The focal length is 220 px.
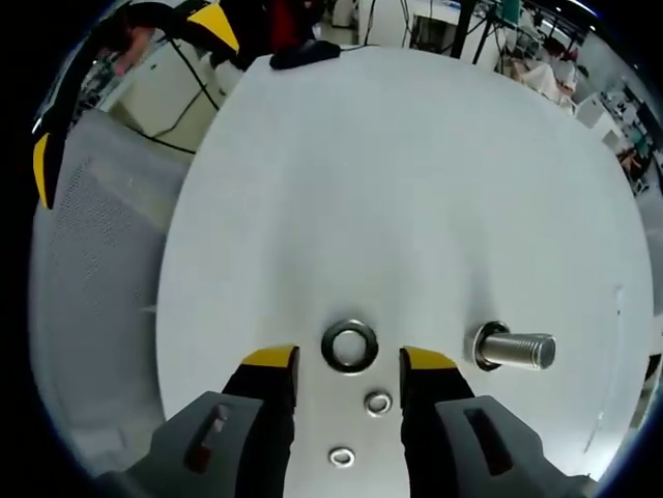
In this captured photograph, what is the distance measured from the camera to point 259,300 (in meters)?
0.14

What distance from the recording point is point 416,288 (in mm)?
136

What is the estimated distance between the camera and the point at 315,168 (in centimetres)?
16.8

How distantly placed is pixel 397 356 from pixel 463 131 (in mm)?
221

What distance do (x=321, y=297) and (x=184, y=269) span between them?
118 mm

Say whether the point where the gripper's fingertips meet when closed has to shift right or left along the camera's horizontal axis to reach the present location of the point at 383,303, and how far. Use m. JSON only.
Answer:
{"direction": "right", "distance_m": 0.024}

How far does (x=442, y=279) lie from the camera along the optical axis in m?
0.14

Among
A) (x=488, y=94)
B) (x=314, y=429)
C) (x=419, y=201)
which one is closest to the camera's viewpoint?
(x=314, y=429)

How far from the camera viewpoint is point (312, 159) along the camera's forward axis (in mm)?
172

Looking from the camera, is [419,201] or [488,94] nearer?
[419,201]

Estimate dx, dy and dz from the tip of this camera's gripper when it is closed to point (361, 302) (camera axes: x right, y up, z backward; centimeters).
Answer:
(1.0, 3.1, -1.1)

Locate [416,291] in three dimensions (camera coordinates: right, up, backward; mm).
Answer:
(51, -24, -136)

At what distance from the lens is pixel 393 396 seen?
0.12 m

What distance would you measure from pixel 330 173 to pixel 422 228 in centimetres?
8.2

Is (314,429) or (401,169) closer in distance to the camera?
(314,429)

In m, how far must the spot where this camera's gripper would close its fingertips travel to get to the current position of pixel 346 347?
0.005

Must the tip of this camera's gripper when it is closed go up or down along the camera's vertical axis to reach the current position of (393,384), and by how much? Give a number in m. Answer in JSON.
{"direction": "down", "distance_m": 0.021}

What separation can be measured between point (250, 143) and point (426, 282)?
198 mm

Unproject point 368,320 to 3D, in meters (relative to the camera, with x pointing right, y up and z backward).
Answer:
(0.018, -0.042, -0.133)

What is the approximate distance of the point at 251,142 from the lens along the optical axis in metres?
0.18

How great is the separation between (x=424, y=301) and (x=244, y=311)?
120mm

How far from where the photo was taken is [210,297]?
0.467 ft

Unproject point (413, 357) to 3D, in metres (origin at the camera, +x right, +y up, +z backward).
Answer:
(0.033, -0.045, -0.084)

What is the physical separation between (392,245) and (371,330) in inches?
2.27

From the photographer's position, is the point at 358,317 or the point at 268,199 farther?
the point at 268,199

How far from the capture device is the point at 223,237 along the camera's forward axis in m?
0.16

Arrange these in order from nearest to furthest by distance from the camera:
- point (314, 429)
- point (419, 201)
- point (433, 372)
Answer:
point (433, 372)
point (314, 429)
point (419, 201)
